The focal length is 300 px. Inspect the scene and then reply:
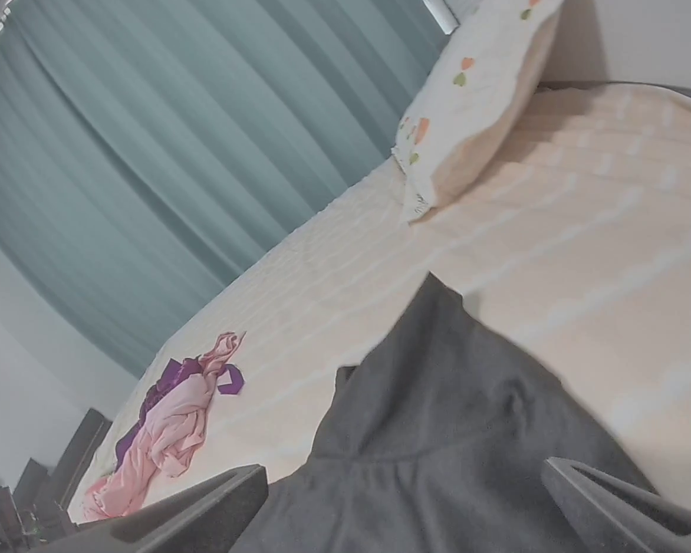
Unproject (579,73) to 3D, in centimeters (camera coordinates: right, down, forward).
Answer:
(36.1, -34.9, 36.4)

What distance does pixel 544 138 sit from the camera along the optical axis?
1.170ft

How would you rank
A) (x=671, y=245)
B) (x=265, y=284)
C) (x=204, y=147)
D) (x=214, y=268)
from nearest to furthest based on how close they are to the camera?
(x=671, y=245), (x=265, y=284), (x=204, y=147), (x=214, y=268)

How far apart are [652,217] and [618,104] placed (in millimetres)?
245

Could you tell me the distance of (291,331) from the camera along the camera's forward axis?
0.45 metres

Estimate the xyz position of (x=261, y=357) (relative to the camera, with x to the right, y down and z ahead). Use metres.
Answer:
(-0.130, 0.120, 0.454)

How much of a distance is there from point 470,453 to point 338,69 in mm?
1413

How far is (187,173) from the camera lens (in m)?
1.45

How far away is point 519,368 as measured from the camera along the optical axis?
0.486ft

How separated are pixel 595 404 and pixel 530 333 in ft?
0.22

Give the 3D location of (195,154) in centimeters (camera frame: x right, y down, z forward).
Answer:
(-73.1, -59.1, 139.7)

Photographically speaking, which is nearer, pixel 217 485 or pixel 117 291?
pixel 217 485

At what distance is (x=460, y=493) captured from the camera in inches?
4.67

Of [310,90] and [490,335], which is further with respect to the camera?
[310,90]

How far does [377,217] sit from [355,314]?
10.29 inches

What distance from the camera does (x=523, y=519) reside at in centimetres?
9.3

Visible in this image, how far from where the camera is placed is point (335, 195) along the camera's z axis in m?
1.42

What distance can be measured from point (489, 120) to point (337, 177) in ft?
3.57

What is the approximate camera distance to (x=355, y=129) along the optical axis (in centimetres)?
127.6

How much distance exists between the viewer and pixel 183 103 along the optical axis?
4.207ft

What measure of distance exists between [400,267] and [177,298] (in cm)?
182.9

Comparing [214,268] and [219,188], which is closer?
[219,188]

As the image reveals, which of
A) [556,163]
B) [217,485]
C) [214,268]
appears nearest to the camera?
[217,485]
